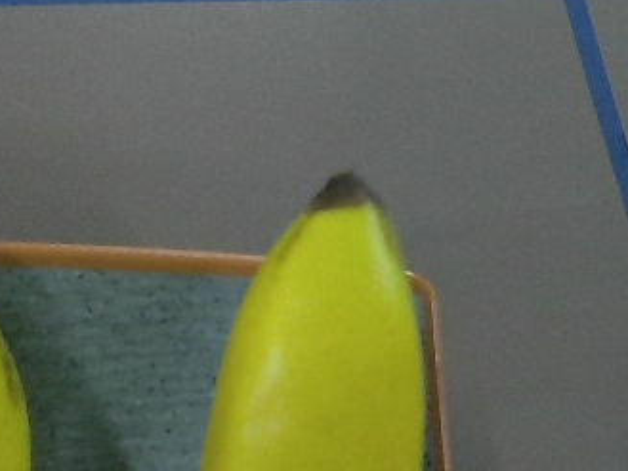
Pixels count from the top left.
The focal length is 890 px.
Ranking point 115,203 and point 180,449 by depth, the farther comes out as point 115,203.
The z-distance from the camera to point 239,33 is 26.8 cm.
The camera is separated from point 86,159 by 23.9 cm.
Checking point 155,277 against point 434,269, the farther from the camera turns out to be point 434,269.
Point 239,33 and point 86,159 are 6.4 cm apart.
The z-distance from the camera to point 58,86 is 23.9 cm.
